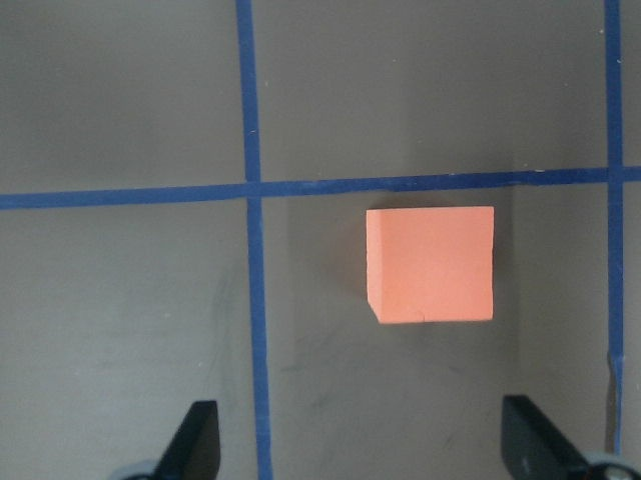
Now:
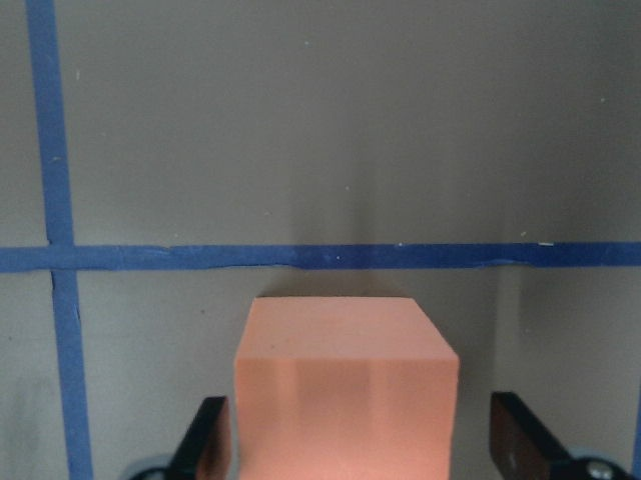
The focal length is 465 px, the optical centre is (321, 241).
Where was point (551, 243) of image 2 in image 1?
[543, 170]
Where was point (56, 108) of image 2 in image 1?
[253, 103]
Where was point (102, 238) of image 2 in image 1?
[277, 177]
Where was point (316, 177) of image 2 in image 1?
[401, 136]
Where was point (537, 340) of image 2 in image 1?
[539, 231]
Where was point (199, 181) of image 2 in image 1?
[334, 141]
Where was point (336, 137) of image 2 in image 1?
[412, 113]
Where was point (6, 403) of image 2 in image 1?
[216, 281]
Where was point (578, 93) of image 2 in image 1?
[551, 82]
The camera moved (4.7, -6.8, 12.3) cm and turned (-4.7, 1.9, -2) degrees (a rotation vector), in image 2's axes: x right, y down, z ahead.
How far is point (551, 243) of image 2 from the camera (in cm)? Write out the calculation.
In image 1: (543, 170)
Lens distortion: small
Corrected for the turn = (543, 170) rotated by (4.7, -1.9, 2) degrees = (531, 139)
Parallax in y = 139 - 243 = -104 px
Pixels from centre = 139 - 241 = -102 px
Depth = (focal length * move down - pixels from centre * move ahead) / parallax = (465 * (-6.8) - (-102) * 12.3) / (-104) = (-3162 - (-1254.6)) / (-104) = -1907.4 / (-104) = 18.3 cm
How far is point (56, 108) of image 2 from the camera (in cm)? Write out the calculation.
In image 1: (253, 103)
Lens distortion: small
Corrected for the turn = (253, 103) rotated by (4.7, -1.9, 2) degrees = (241, 57)
Parallax in x = 241 - 56 = 185 px
Pixels from centre = 241 - 321 = -80 px
Depth = (focal length * move right - pixels from centre * move ahead) / parallax = (465 * 4.7 - (-80) * 12.3) / 185 = (2185.5 - (-984)) / 185 = 3169.5 / 185 = 17.1 cm
